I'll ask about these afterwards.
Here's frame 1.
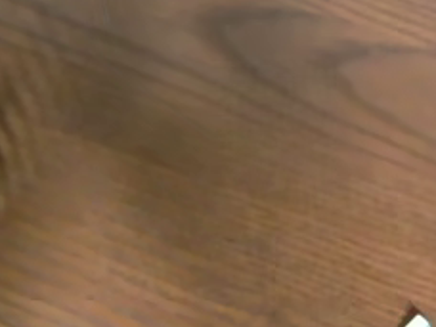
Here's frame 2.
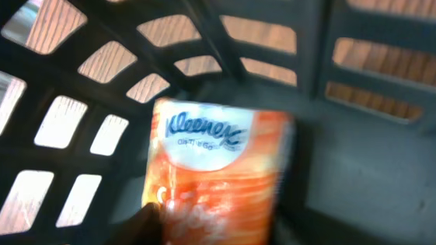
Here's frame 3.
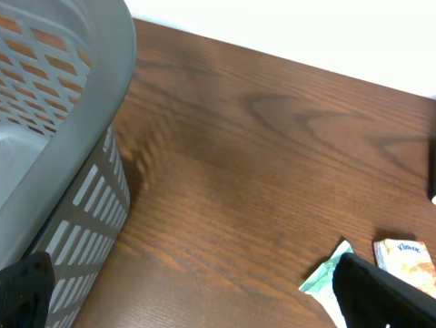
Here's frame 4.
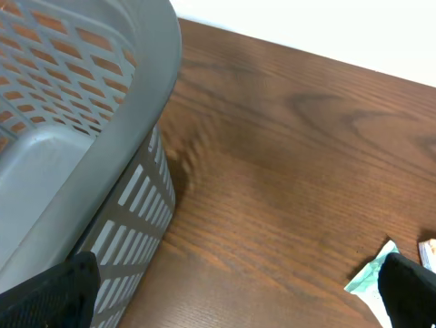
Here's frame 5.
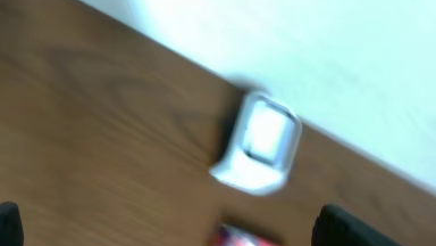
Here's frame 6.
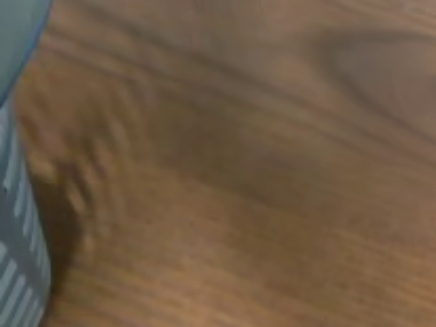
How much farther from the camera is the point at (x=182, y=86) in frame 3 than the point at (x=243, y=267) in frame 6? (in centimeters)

6.5

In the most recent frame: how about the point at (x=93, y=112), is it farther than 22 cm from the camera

Yes

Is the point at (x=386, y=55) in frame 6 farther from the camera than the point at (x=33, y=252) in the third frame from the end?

Yes

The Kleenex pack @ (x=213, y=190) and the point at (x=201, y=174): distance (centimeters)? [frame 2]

0.7

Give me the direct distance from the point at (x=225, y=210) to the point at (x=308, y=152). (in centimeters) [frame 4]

14.3

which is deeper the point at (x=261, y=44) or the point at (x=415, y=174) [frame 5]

point at (x=415, y=174)

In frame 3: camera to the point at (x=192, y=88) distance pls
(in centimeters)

45.4

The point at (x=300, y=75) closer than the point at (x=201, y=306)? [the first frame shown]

No

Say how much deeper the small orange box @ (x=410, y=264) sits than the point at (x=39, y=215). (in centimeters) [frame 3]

23.2

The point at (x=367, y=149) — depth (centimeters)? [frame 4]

40.8

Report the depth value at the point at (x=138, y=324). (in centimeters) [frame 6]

37.3

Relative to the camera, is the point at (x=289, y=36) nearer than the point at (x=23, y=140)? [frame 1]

No

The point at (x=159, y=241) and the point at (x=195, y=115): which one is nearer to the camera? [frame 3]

point at (x=159, y=241)

